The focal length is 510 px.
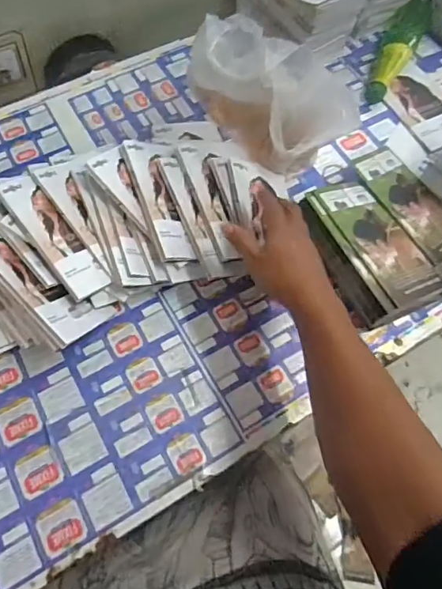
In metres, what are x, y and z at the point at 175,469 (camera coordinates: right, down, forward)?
(-0.053, 0.184, 0.568)

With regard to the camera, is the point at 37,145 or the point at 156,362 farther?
the point at 37,145

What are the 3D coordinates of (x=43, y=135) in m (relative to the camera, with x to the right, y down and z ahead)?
(-0.268, -0.239, 0.715)

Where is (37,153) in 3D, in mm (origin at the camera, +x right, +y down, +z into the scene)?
(-270, -207, 703)

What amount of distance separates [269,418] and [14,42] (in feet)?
2.123

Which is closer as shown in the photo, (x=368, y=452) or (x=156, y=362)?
(x=368, y=452)

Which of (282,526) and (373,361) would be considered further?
(282,526)

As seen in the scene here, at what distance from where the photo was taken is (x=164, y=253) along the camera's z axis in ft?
1.938

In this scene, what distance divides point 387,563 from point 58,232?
0.453 meters

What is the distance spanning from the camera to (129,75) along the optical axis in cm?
77.6

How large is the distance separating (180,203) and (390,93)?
0.427 meters

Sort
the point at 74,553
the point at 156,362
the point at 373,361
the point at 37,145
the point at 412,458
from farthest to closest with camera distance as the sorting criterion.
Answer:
the point at 37,145, the point at 156,362, the point at 74,553, the point at 373,361, the point at 412,458

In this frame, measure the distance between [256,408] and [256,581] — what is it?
16.7 cm

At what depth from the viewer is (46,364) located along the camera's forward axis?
0.592m

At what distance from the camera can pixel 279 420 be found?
609mm

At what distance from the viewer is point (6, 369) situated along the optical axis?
0.584m

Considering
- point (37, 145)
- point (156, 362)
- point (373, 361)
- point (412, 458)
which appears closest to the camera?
point (412, 458)

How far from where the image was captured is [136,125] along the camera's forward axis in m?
0.740

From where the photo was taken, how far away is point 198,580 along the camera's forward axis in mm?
517

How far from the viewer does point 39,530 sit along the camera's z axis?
530 mm

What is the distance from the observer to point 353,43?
2.857 ft

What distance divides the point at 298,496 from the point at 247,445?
8.1cm

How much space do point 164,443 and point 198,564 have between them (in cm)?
11.7
